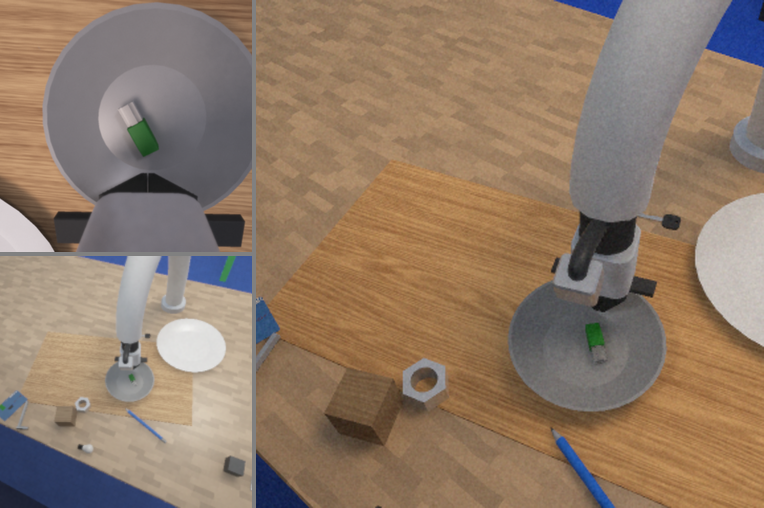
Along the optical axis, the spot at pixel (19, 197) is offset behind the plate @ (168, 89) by 2 inches.
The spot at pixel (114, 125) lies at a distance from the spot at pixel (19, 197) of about 4 inches.
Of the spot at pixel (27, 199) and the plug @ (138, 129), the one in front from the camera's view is the plug @ (138, 129).
